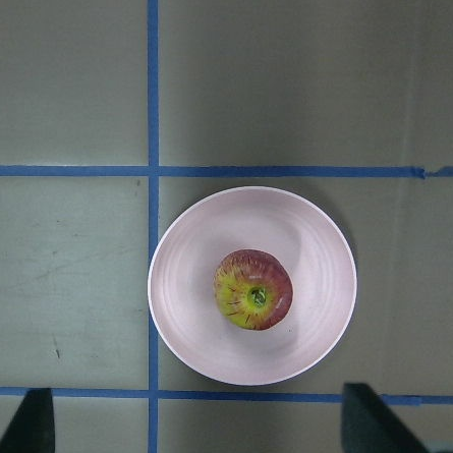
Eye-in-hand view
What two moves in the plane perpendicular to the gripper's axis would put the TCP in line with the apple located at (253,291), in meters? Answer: Aligning the claw with the apple located at (253,291) in gripper coordinates takes 0.070 meters to the right and 0.023 meters down.
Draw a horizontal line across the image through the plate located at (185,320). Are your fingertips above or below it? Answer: The fingertips appear below the plate located at (185,320) in the image.
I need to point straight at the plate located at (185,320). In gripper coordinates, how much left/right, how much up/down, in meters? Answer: To center the plate located at (185,320) on the tool axis, the gripper moves 0.016 meters to the right and 0.070 meters down.
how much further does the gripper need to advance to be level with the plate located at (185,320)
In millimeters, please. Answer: The approach-axis offset between the TCP and the plate located at (185,320) is 317 millimeters.
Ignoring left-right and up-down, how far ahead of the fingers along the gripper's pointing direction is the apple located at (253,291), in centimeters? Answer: In the pointing direction, the distance still to close between the jaws and the apple located at (253,291) is 24.4 centimeters.
